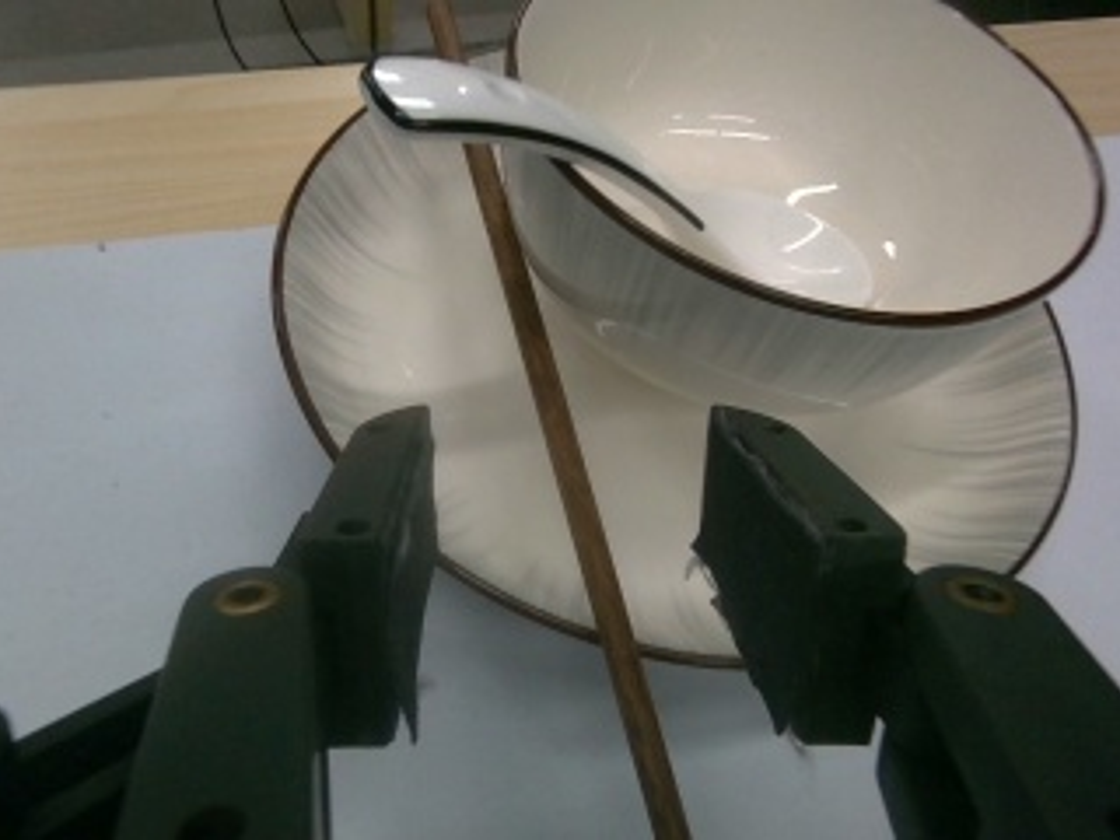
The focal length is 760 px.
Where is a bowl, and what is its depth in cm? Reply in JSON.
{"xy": [869, 148], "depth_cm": 16.9}
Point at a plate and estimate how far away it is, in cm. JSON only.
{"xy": [390, 313], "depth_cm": 17.9}
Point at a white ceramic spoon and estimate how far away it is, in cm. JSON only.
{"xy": [449, 99], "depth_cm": 10.8}
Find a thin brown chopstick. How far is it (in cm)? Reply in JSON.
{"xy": [582, 512], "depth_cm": 12.9}
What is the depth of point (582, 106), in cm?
15.5
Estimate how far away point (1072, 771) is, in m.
0.048
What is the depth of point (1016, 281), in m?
0.134
